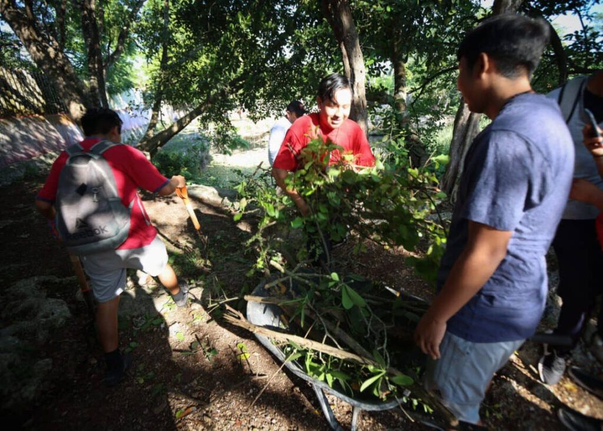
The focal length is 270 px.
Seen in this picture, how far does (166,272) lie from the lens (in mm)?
2547

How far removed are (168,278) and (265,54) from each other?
4544 millimetres

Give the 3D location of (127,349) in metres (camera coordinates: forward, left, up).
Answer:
(2.54, 1.62, -1.25)

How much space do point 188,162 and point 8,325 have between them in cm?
978

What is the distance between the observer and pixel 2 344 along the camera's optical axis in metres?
2.29

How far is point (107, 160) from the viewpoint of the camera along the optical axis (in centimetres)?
188

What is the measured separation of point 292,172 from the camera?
2.13 meters

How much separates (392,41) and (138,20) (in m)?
6.65

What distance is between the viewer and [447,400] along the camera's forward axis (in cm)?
135

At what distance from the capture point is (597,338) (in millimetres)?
2105

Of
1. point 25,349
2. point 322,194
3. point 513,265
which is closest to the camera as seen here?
point 513,265

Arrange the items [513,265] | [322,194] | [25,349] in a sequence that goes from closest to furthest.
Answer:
1. [513,265]
2. [322,194]
3. [25,349]

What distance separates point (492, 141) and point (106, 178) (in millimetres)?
2165

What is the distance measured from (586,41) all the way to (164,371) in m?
7.42

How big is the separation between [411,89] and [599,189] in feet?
18.1

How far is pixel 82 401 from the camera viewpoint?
82.7 inches

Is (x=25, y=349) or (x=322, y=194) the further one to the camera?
(x=25, y=349)

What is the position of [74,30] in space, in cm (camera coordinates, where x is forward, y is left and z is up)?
(1255, 1045, 850)

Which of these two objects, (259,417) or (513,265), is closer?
(513,265)

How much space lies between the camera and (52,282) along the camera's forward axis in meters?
3.24

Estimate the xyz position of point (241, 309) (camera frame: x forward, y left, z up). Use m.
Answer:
(2.87, 0.63, -0.99)

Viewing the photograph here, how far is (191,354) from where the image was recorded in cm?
251

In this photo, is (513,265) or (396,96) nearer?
(513,265)
